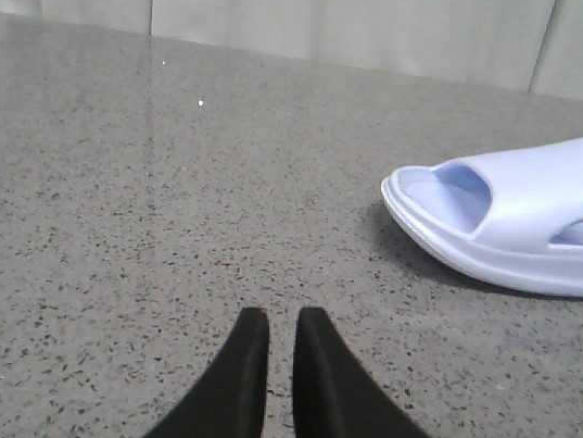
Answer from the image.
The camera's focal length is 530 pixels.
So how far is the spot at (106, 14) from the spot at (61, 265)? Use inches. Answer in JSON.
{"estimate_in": 16.1}
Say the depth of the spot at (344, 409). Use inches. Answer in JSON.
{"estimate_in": 3.0}
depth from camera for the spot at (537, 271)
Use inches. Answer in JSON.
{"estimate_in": 10.3}
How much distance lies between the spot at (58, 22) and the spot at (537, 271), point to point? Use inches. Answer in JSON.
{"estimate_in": 20.7}
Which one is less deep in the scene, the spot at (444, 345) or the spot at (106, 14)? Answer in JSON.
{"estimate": "spot at (444, 345)"}
